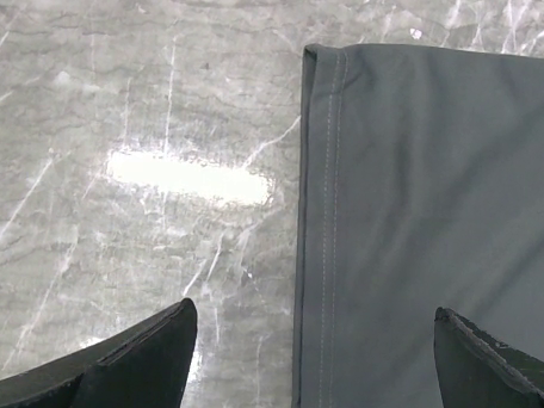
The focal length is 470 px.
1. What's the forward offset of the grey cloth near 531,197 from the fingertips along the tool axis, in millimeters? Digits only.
147
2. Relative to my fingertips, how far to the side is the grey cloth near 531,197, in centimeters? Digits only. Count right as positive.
+13.5
